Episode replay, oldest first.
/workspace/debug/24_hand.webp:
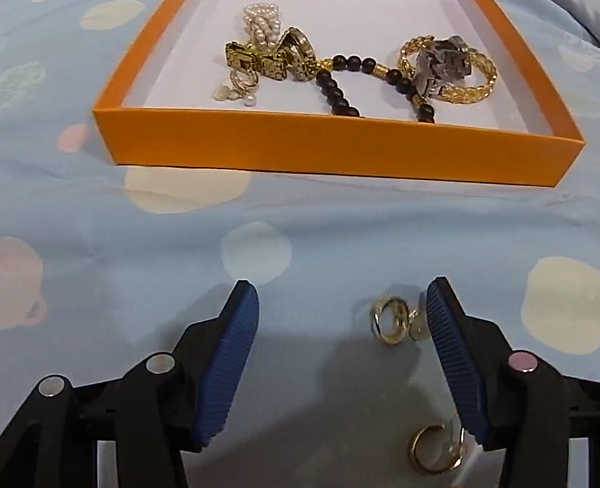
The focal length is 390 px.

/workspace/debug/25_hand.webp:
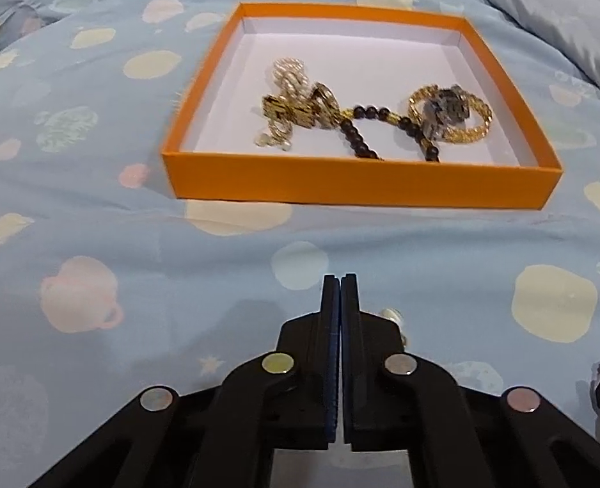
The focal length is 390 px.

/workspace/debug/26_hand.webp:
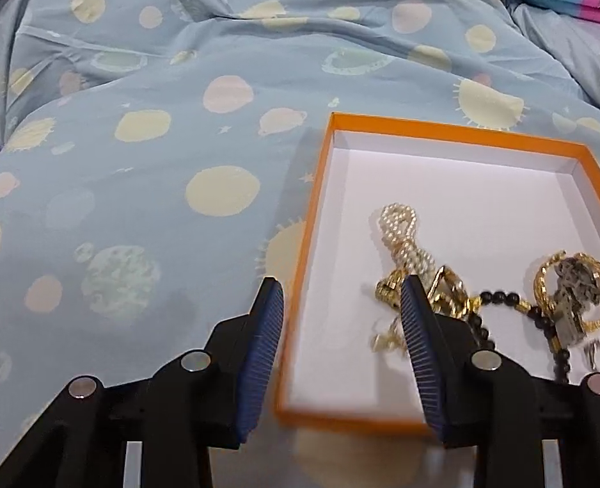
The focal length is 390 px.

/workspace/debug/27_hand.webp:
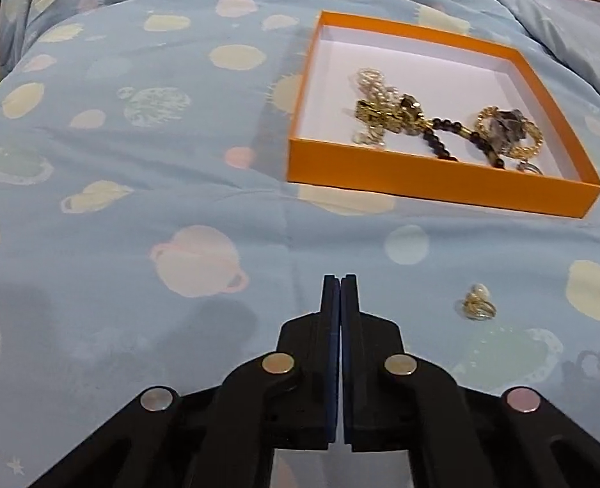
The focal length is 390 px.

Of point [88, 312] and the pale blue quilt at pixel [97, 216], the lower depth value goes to point [88, 312].
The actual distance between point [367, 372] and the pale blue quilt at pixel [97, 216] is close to 18.1 cm.
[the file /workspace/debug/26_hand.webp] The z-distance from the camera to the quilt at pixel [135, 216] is 24.5 cm.
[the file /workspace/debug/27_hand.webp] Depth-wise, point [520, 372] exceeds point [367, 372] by 8.0 cm.
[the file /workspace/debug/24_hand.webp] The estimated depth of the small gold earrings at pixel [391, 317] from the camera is 12.6 cm.
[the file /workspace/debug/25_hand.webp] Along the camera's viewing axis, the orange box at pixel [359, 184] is 18.3 cm out.
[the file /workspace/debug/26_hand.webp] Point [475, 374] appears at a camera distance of 7.5 cm.
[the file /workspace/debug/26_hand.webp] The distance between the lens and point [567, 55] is 36.0 cm.
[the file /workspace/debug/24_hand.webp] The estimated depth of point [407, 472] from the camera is 10.2 cm.
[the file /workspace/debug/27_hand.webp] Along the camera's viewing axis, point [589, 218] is 21.8 cm out.
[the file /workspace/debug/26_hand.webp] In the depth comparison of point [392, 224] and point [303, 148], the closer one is point [392, 224].
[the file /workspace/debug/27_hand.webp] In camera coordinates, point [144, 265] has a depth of 18.6 cm.
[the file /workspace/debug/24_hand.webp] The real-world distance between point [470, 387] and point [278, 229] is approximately 8.6 cm.
